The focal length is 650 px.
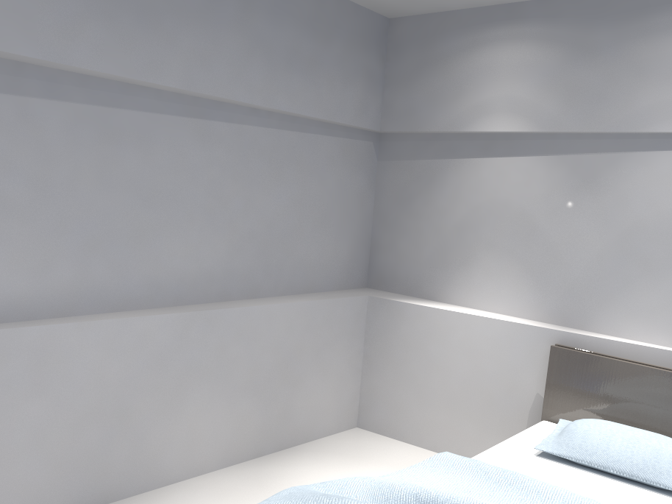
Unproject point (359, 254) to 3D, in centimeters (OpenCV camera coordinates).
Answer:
(17, 2, 458)

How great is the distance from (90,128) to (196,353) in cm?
124

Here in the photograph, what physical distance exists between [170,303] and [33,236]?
32.2 inches

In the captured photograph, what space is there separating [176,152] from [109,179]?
40 centimetres

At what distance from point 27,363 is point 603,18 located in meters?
3.34

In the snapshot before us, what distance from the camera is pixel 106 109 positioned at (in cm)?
298

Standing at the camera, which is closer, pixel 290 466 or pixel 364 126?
pixel 290 466

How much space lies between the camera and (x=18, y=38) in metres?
2.50

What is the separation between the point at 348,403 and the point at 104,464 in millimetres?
1722

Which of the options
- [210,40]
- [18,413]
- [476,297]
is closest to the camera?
[18,413]

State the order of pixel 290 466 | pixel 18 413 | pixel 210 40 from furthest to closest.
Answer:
pixel 290 466 → pixel 210 40 → pixel 18 413

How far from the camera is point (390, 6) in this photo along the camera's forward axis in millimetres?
4096

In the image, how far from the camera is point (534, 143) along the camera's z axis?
3.87m

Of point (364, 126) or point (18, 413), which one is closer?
point (18, 413)

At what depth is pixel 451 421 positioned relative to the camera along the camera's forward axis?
4030 mm

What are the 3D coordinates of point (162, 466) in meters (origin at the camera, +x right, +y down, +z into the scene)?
(-0.88, 1.09, 3.30)

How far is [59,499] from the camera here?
2914 mm

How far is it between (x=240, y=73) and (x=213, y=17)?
0.31 metres

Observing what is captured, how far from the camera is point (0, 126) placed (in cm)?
264

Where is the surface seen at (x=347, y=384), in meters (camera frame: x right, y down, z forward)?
(0.07, 0.87, 4.28)

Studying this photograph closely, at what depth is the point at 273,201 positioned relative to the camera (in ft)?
12.7

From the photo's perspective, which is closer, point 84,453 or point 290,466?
point 84,453

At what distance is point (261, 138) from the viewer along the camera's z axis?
3739mm
